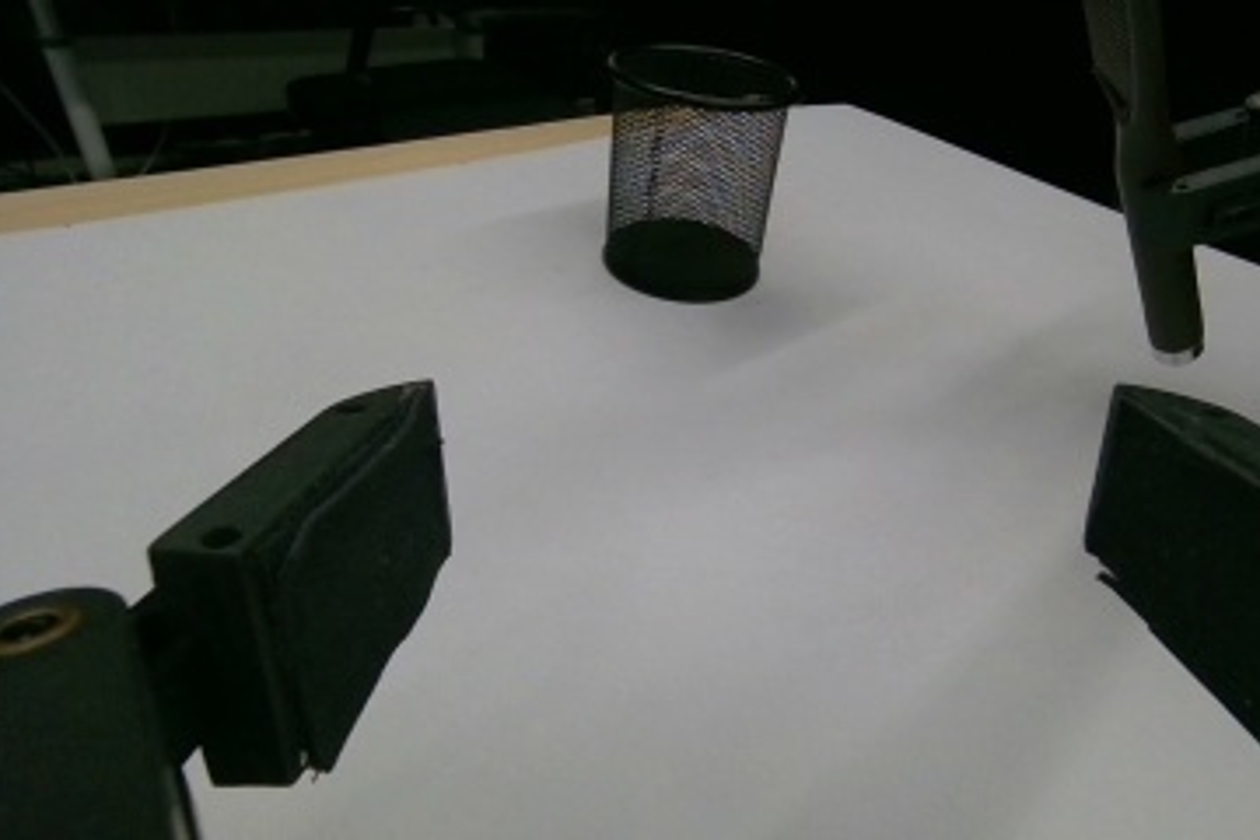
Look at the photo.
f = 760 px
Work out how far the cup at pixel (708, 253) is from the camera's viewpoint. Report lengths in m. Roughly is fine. 0.37 metres
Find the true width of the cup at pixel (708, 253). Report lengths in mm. 77 millimetres
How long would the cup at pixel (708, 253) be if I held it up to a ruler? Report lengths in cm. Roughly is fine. 13 centimetres
